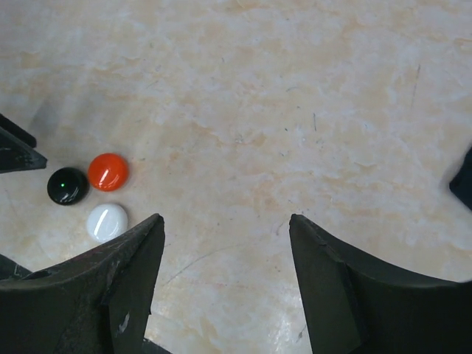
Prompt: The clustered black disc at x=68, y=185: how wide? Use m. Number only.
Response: 0.047

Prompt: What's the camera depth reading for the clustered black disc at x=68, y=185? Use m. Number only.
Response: 0.351

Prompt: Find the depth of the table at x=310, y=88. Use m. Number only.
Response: 0.387

